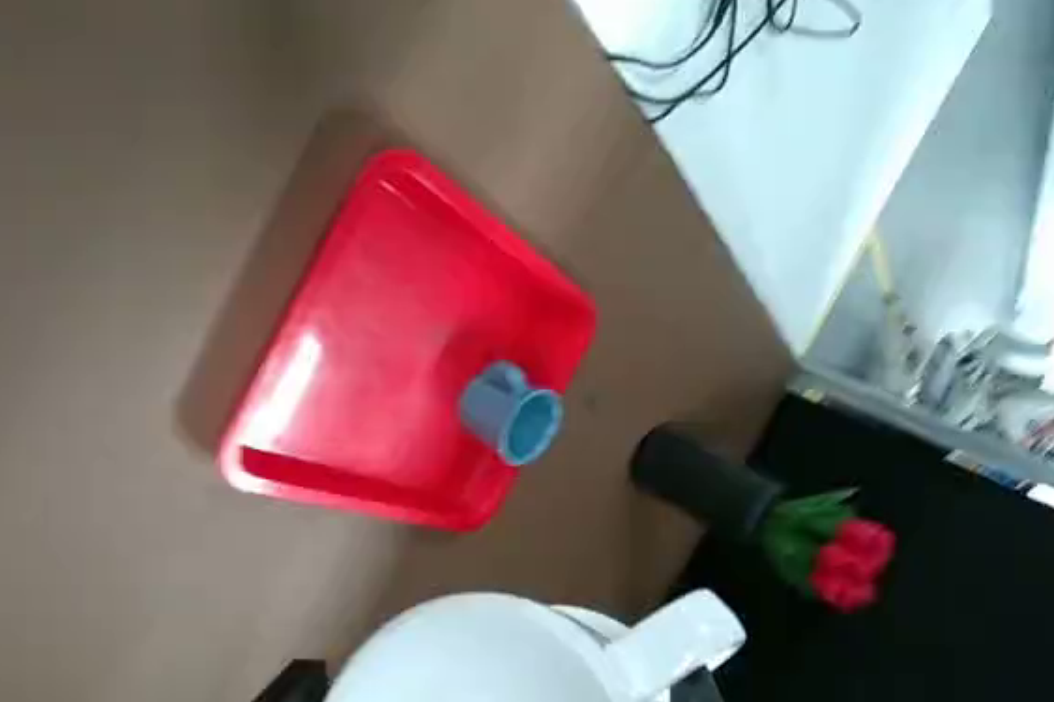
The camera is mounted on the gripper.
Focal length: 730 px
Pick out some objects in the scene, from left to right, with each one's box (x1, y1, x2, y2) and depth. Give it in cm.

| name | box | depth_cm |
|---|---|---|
| red tray | [219, 150, 595, 530] | 58.3 |
| blue cup | [459, 361, 564, 466] | 64.7 |
| black vase | [629, 425, 783, 541] | 93.4 |
| red flower | [811, 539, 878, 612] | 85.1 |
| red flower | [833, 519, 895, 577] | 84.3 |

